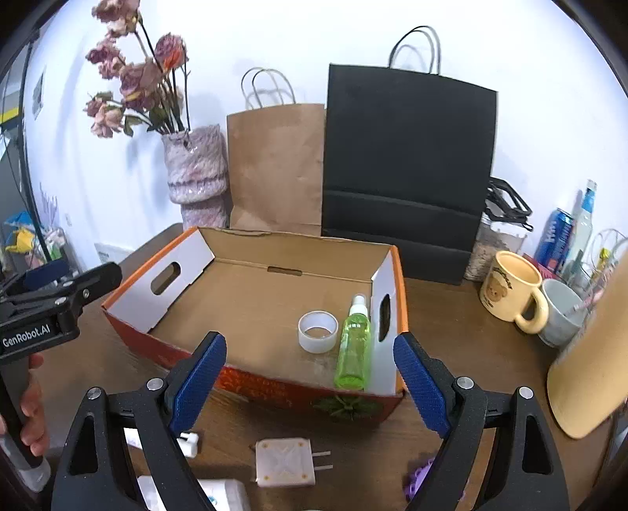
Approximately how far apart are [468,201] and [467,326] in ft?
0.59

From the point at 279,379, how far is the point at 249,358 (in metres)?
0.10

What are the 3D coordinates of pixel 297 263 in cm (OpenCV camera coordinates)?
(-2.1, -0.6, 37.6)

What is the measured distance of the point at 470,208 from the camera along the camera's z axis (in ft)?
0.96

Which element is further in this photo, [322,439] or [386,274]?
[386,274]

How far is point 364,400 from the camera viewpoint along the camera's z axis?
6.03 inches

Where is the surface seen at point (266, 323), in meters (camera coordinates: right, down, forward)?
(-0.056, 0.071, 0.295)

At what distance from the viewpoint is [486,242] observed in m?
0.32

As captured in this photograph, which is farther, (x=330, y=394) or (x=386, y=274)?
(x=386, y=274)

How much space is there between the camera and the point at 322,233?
392 mm

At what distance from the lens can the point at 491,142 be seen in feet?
0.76

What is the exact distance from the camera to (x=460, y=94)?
0.706ft

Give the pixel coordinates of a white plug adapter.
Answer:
(284, 463)

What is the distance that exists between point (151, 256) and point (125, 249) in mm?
540

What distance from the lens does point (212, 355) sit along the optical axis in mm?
93

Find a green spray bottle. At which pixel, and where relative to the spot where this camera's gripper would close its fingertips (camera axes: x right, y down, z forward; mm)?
[353,346], offset (42, 43, 100)

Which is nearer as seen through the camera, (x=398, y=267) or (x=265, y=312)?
(x=398, y=267)

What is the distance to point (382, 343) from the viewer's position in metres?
0.23

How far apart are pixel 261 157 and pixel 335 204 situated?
167mm

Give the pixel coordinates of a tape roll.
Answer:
(318, 331)
